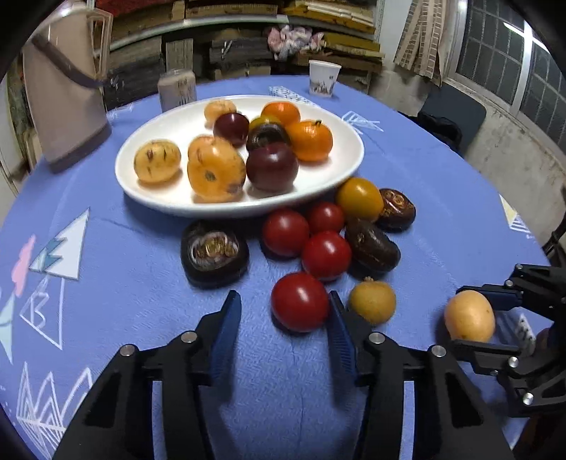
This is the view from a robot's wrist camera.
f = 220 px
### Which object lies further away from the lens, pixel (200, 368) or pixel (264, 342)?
pixel (264, 342)

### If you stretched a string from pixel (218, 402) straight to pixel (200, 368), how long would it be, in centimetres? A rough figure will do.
5 centimetres

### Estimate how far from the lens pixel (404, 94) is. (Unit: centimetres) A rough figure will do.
114 centimetres

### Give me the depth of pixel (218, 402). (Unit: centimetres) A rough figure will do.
9 centimetres

